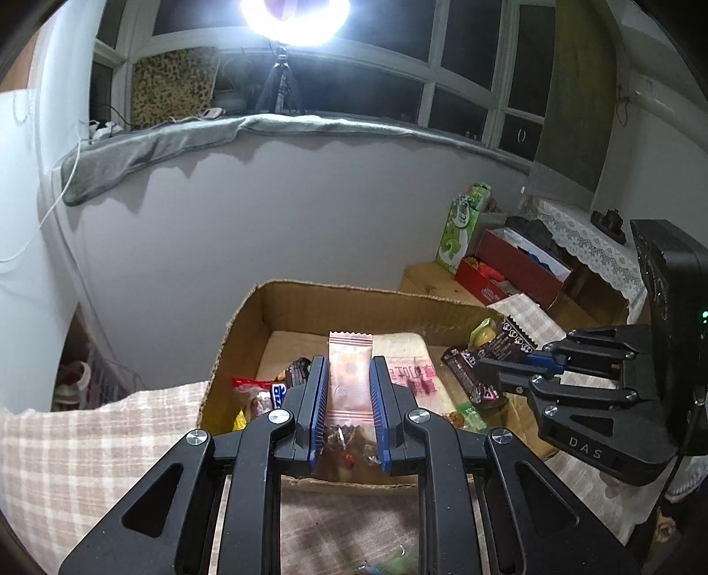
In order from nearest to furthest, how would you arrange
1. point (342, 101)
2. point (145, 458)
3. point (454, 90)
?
point (145, 458), point (342, 101), point (454, 90)

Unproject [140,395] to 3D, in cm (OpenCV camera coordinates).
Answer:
(-20.1, 9.8, 19.2)

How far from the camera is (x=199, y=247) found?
529mm

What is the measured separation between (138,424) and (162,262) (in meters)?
0.443

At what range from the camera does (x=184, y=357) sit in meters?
0.669

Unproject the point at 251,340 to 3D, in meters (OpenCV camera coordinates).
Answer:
(-0.089, 0.043, 0.236)

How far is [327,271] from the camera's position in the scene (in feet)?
2.445

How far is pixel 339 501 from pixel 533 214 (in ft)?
4.299

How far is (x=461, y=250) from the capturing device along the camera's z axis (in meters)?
0.844

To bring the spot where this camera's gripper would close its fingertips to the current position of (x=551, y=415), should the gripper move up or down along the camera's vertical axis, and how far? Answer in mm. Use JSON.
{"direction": "down", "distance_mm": 24}

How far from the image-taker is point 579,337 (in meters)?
0.138

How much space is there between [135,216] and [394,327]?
537 millimetres

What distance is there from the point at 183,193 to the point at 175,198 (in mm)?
20

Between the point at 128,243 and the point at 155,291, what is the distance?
0.448 feet

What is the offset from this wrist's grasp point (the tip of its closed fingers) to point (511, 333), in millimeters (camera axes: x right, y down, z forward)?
(110, -8, 30)

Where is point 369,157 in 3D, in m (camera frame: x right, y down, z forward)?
(0.050, -0.328, 0.597)

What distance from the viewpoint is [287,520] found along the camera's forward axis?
14.1 cm

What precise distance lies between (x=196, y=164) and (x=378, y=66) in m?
1.213

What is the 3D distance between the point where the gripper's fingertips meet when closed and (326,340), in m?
0.149

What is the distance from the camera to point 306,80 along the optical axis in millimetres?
982

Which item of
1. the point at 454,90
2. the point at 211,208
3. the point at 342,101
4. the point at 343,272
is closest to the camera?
the point at 211,208

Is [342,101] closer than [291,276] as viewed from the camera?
No

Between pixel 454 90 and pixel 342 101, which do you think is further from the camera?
pixel 454 90

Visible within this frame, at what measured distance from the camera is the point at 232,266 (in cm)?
59.8

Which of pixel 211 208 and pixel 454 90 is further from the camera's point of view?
pixel 454 90

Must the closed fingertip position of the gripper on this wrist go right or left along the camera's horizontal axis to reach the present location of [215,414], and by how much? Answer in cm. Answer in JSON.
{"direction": "left", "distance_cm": 8.9}

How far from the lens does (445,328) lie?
276 mm
